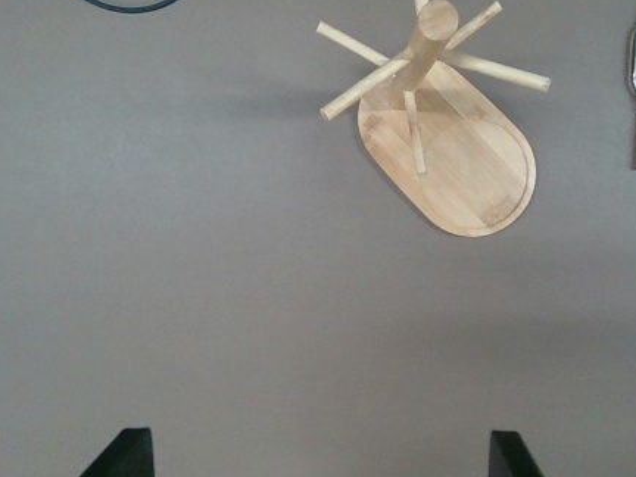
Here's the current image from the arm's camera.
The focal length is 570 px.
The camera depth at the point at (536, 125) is 24.3 inches.
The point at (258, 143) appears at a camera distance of 25.1 inches.
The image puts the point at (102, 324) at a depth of 26.1 inches.
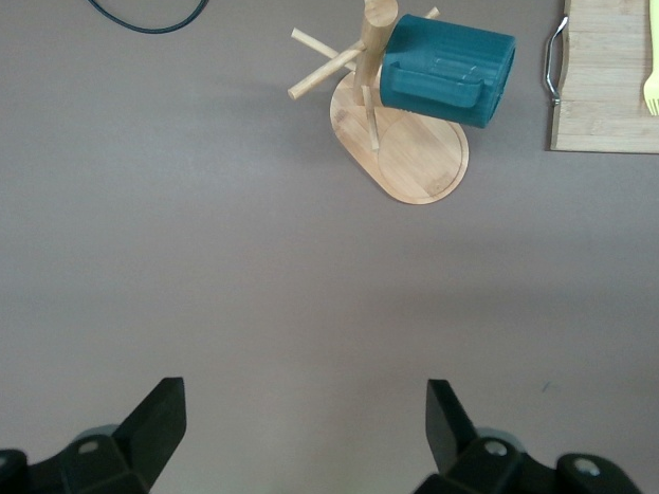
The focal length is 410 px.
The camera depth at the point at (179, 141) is 23.4 inches.
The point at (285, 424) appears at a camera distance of 25.6 inches.
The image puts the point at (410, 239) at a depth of 23.8 inches.
